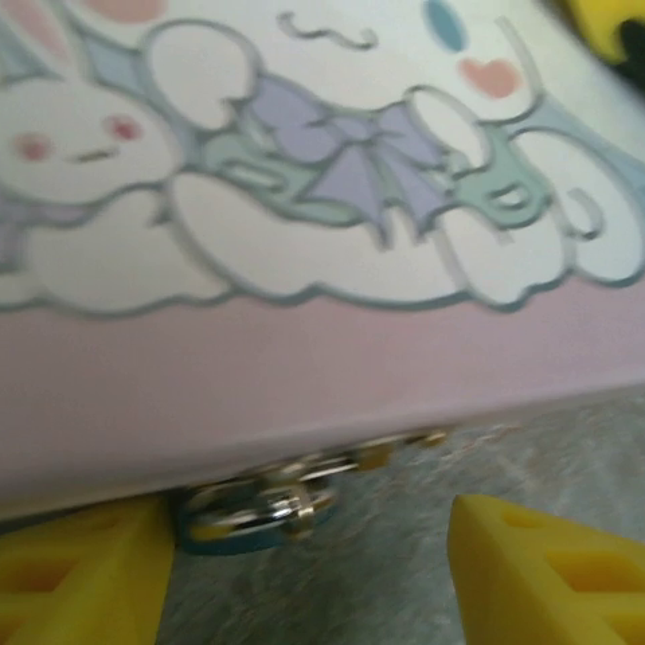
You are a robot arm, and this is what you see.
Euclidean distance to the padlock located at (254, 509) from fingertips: 14 mm
